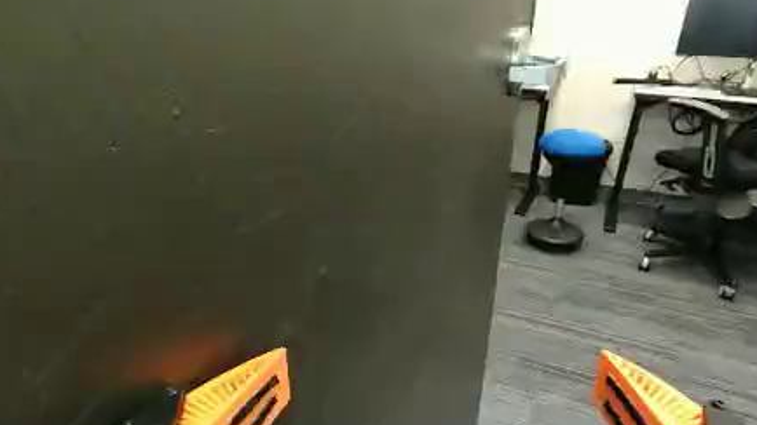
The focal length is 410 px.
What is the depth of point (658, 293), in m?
1.92
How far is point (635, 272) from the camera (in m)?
2.08
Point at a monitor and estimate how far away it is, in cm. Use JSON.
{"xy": [736, 16], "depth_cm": 209.3}
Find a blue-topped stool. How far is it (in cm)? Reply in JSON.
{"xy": [578, 154], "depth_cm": 194.2}
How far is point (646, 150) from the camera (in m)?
2.73
